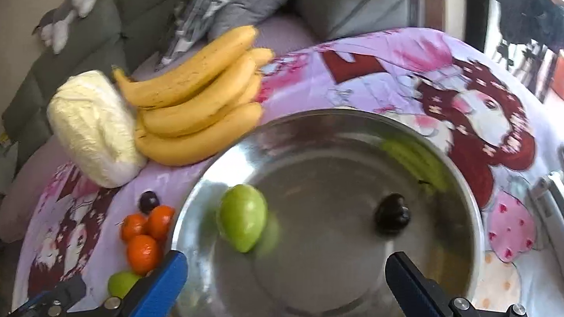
Q: What's smaller in real life, the dark round fruit at pixel [391, 216] or the green fruit at pixel [242, 212]?
A) the dark round fruit
B) the green fruit
A: A
Q: To get to the dark round fruit at pixel [391, 216], must the green fruit at pixel [242, 212] move right or left in the picture?
A) left
B) right
A: B
